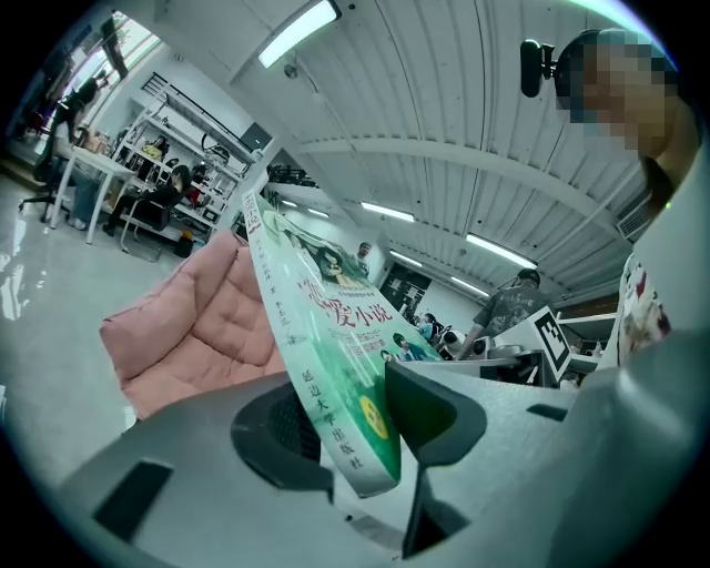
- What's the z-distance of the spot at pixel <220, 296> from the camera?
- Maybe 0.629 metres.
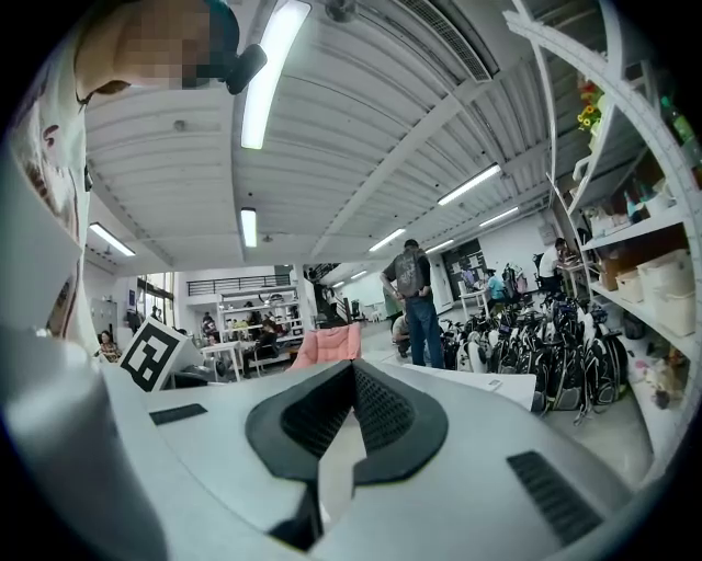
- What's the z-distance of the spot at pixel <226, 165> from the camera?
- Maybe 1.244 metres.
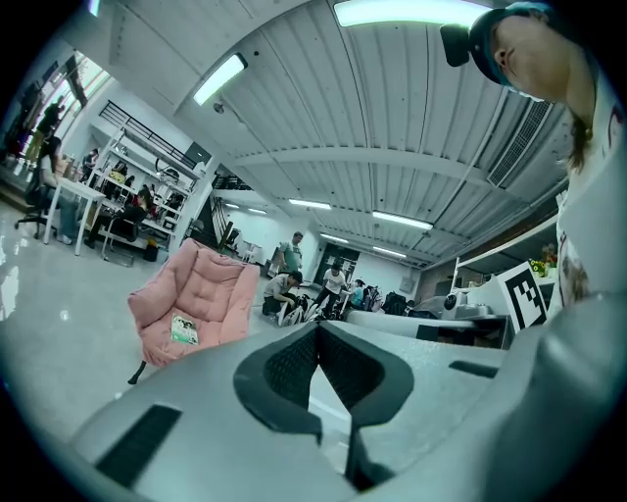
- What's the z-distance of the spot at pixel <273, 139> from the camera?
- Maybe 2.316 metres.
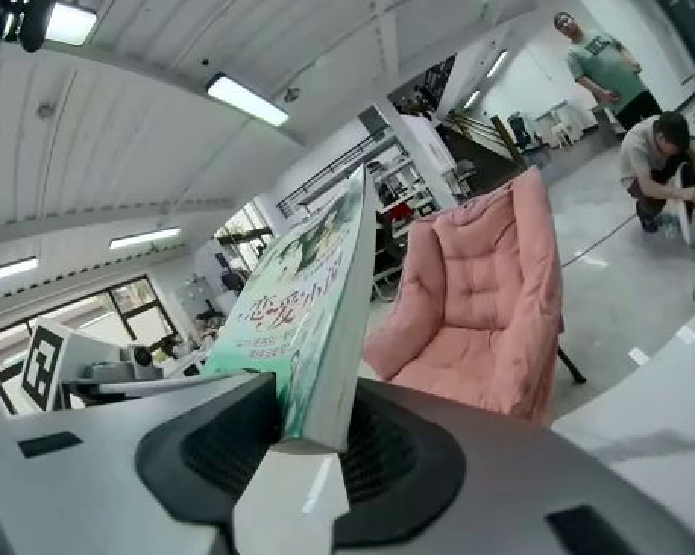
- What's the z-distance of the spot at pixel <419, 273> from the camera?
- Maybe 1.016 metres.
